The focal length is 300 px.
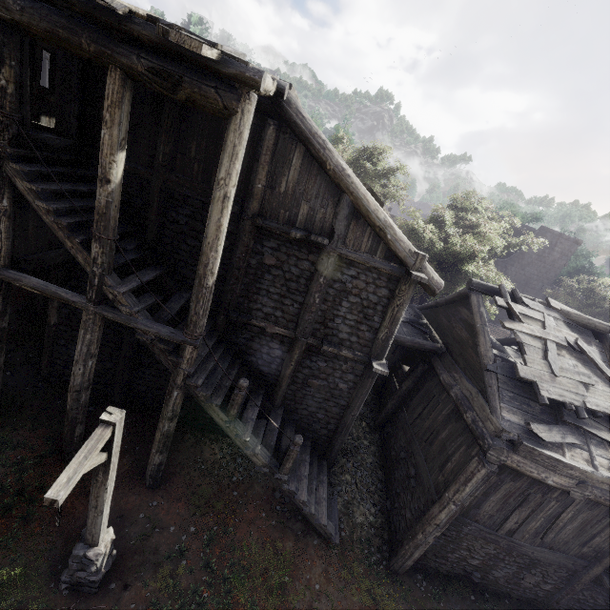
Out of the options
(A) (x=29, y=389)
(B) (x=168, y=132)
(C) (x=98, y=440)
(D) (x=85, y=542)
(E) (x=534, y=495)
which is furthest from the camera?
(A) (x=29, y=389)

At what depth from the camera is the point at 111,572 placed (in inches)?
277

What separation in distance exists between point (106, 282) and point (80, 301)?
79 centimetres

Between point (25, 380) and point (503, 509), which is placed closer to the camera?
point (503, 509)

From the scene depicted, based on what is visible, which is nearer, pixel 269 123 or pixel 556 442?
pixel 269 123

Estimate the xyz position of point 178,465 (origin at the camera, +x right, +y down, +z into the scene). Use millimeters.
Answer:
(-3985, 5068, 9625)

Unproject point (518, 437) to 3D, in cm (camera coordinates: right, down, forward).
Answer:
(560, 345, 798)

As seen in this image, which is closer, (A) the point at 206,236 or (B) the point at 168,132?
(A) the point at 206,236

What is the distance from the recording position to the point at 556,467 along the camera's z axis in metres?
7.90

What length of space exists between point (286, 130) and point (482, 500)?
440 inches

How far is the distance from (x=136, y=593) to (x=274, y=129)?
36.9 ft

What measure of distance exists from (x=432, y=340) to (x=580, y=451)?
5.55 m

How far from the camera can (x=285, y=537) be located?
901 centimetres

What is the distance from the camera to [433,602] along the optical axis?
8.85 meters

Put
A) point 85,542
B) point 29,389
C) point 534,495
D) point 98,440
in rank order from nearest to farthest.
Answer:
1. point 98,440
2. point 85,542
3. point 534,495
4. point 29,389

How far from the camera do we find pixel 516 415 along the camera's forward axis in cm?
837

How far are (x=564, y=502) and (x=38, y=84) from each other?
18376 mm

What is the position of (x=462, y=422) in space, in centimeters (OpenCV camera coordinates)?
(478, 357, 924)

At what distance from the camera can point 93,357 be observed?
24.7 feet

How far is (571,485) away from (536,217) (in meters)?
34.2

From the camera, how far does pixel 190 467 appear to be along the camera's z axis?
9680 millimetres

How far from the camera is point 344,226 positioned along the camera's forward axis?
819 centimetres

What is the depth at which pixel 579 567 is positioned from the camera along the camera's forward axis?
8.98 m
